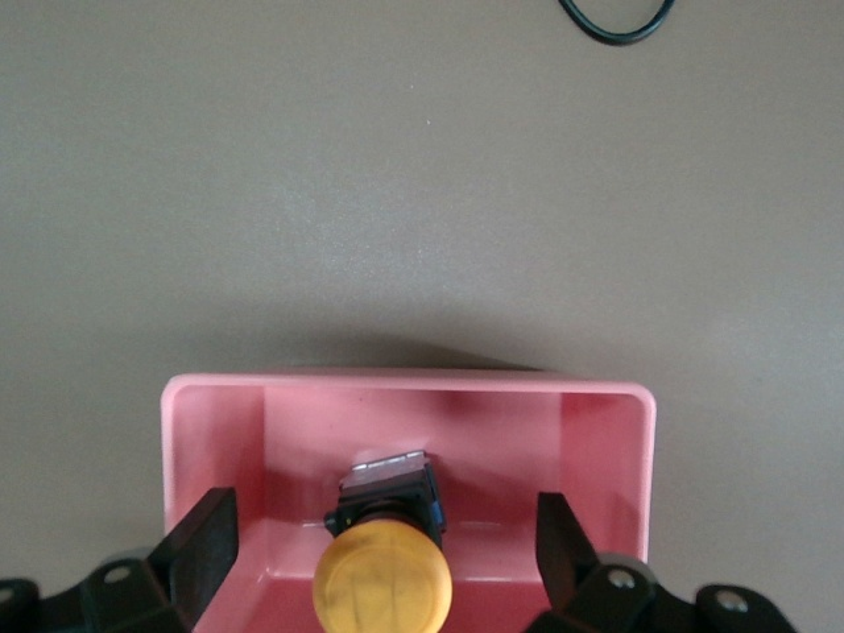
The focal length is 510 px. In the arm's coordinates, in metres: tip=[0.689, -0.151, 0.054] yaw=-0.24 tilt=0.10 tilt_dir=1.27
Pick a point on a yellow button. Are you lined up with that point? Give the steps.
Yellow button: at (384, 580)
Spot straight below the gripper: (391, 504)
Gap right in the picture ≈ -0.001 m
Gap up in the picture ≈ -0.010 m
Picture right, in the arm's axes = (cos(yaw), sin(yaw)) = (cos(-0.24), sin(-0.24)) = (0.971, -0.238)
Picture up, in the arm's axes = (-sin(yaw), cos(yaw)) = (0.238, 0.971)
Move = gap right × picture right + gap up × picture up = -0.001 × (0.971, -0.238) + (-0.010) × (0.238, 0.971) = (-0.003, -0.009) m
New position = tip + move = (0.689, -0.151) + (-0.003, -0.009) = (0.686, -0.160) m
Length of the move = √((-0.003)² + (-0.009)²) = 0.009 m
Lined up (within 0.02 m)? 0.009 < 0.02, so yes
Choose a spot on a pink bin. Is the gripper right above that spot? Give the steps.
Pink bin: at (397, 385)
Spot straight below the gripper: (391, 504)
Gap right in the picture ≈ 0.003 m
Gap up in the picture ≈ 0.040 m
Picture right, in the arm's axes = (cos(yaw), sin(yaw)) = (cos(-0.24), sin(-0.24)) = (0.971, -0.238)
Picture up, in the arm's axes = (-sin(yaw), cos(yaw)) = (0.238, 0.971)
Move = gap right × picture right + gap up × picture up = 0.003 × (0.971, -0.238) + 0.040 × (0.238, 0.971) = (0.012, 0.038) m
New position = tip + move = (0.689, -0.151) + (0.012, 0.038) = (0.701, -0.113) m
Length of the move = √(0.012² + 0.038²) = 0.040 m
Lined up (within 0.02 m)? 0.040 ≥ 0.02, so no
